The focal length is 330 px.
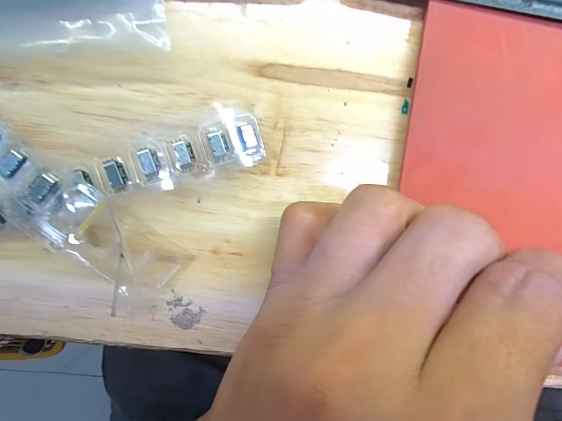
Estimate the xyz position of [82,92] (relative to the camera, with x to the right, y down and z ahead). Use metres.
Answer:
(-0.072, -0.043, 0.114)

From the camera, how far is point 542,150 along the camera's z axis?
0.410ft

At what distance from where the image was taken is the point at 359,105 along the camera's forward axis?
0.12 m

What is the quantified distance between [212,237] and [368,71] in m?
0.09

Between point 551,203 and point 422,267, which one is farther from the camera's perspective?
point 551,203

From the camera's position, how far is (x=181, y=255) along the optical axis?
0.405ft

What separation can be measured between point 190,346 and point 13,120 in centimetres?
10.6

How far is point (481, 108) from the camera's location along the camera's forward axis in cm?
12.1

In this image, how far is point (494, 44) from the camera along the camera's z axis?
0.389ft

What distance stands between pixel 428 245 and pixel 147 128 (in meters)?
0.10

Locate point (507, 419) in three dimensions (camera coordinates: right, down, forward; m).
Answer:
(0.044, 0.040, 0.067)

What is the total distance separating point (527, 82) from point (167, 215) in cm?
13.6

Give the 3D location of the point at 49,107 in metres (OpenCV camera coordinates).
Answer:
(-0.084, -0.037, 0.113)

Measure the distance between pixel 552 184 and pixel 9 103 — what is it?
19.7cm

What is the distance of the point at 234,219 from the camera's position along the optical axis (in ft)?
0.41

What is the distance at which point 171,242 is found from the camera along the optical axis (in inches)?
4.77

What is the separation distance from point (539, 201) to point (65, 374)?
47.84 inches

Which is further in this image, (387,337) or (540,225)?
(540,225)

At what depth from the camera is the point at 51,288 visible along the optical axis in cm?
12.3

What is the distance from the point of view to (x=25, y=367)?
0.82 metres

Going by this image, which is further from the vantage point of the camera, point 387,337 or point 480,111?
point 480,111
